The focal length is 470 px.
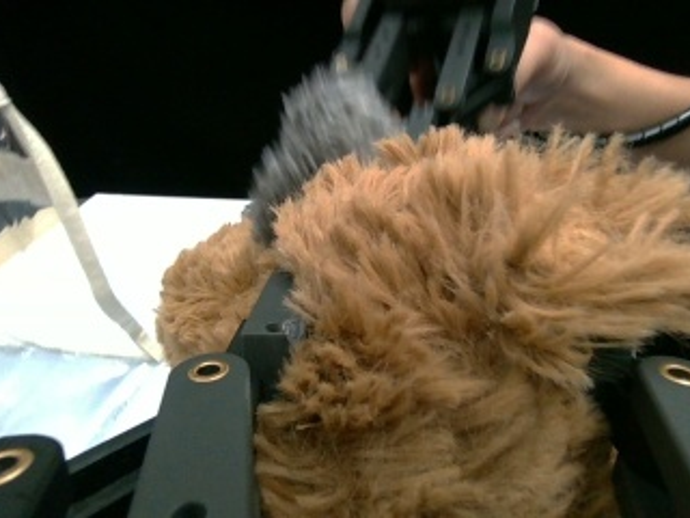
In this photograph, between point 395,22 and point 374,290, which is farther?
point 395,22

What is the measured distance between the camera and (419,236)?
80 mm

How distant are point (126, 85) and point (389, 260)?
1.41 meters

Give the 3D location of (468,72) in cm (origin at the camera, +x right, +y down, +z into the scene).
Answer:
(4.6, -6.9, 17.0)

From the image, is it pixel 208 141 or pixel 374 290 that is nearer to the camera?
pixel 374 290

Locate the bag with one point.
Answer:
(14, 203)

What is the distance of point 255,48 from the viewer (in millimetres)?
1095

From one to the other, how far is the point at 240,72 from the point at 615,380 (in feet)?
3.94

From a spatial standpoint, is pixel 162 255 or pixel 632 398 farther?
pixel 162 255

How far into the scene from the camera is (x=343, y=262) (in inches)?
3.30

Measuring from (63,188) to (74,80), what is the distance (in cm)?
131.8

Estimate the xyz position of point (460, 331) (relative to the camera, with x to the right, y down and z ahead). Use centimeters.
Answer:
(1.9, 1.2, 7.7)

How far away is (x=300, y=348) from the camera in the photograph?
0.08 m

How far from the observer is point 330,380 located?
3.03 inches

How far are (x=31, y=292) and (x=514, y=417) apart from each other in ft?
1.49

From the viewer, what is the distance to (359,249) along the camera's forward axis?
0.270ft

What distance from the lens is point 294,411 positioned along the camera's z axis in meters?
0.08

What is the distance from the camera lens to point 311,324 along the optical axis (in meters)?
0.08
